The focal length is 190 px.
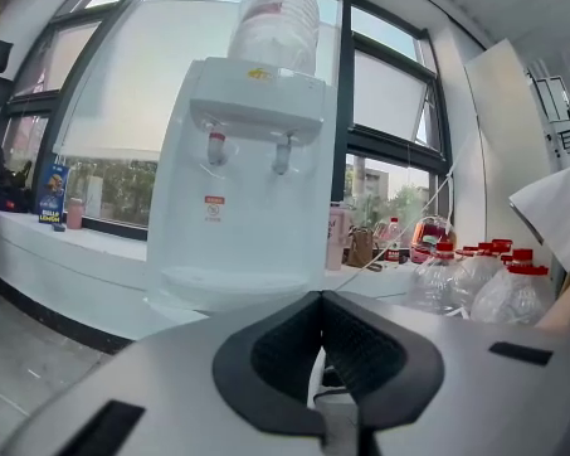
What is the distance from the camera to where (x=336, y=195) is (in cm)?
87.8

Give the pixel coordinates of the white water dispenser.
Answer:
[247, 170]

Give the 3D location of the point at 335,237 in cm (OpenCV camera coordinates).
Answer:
(18.6, 3.8, 69.7)

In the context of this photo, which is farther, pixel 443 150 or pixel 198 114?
pixel 443 150

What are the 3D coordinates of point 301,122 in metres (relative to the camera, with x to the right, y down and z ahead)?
(0.025, -0.186, 0.306)

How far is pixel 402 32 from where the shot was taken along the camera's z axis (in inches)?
40.83

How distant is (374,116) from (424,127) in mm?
579

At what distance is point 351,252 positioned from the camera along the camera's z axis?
2.581 ft

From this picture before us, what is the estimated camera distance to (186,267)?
0.31 meters

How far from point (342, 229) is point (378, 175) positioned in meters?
0.67

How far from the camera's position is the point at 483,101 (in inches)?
26.25

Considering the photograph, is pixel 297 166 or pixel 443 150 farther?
pixel 443 150

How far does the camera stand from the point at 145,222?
0.87 metres

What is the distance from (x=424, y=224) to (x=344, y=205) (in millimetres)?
563

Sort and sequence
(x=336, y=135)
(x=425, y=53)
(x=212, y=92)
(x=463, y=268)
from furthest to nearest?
(x=425, y=53) → (x=336, y=135) → (x=463, y=268) → (x=212, y=92)

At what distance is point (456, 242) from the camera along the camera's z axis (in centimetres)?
79.2

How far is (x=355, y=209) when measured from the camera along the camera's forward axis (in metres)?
1.12

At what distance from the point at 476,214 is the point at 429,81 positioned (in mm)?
1196
